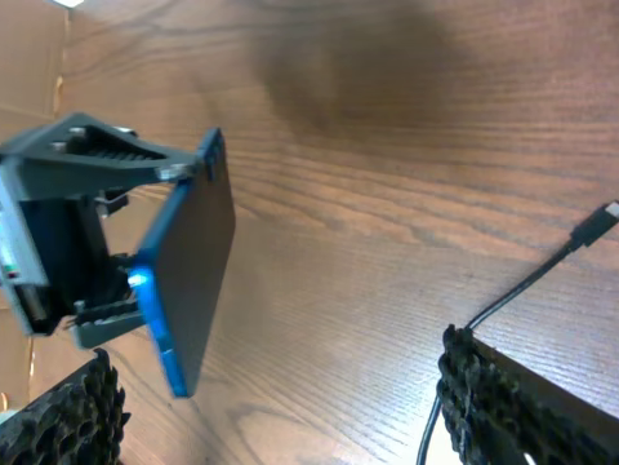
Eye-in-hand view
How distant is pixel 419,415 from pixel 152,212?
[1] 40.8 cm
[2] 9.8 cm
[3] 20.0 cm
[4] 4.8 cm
1
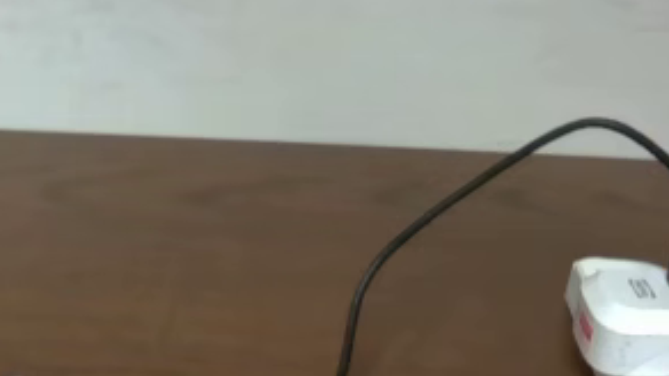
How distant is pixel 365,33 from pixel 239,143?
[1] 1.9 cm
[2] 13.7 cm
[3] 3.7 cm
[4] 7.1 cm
2
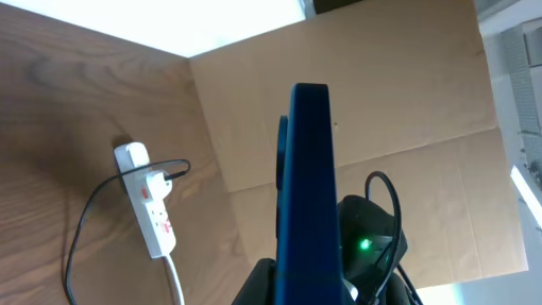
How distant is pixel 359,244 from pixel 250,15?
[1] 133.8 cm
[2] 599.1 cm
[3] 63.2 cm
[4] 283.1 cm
3
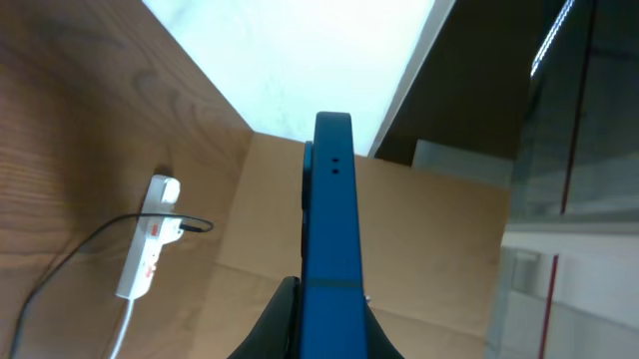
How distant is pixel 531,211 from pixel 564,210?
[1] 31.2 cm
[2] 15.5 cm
1
